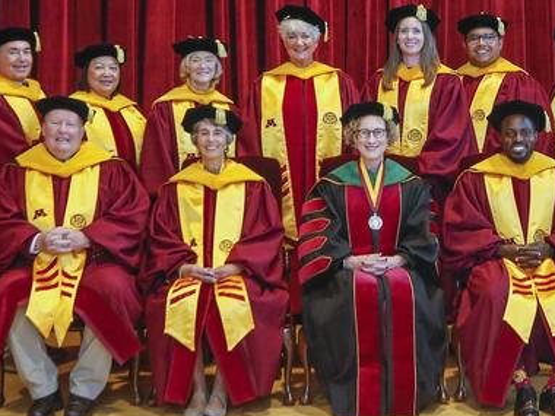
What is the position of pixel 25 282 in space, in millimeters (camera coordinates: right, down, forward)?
(-1204, 355, 4860)

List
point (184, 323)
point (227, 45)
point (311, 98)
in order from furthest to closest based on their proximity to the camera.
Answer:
point (227, 45) → point (311, 98) → point (184, 323)

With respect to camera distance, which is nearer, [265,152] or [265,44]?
[265,152]

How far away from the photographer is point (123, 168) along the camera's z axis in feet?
17.4

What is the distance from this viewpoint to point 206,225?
5.10m

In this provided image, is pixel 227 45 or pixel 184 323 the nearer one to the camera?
pixel 184 323

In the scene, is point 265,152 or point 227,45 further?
point 227,45

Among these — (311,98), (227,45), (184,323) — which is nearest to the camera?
(184,323)

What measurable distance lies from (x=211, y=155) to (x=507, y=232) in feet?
5.08

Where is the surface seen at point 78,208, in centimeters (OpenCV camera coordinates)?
(-102, 0, 516)

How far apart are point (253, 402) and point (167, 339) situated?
55 cm

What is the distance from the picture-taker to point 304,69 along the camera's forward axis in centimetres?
588

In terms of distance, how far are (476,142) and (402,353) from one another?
1.69 m

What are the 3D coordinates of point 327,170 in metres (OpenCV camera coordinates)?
(0.27, -0.20, 5.28)

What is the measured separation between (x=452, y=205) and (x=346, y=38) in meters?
2.26

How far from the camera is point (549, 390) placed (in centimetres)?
470

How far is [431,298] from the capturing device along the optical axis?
193 inches

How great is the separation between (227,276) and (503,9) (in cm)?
312

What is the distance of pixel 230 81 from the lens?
23.1 ft

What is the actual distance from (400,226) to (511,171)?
0.63 metres

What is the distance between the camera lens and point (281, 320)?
4.96 m

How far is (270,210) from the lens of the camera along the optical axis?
5.15 m

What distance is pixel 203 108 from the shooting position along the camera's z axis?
508 cm
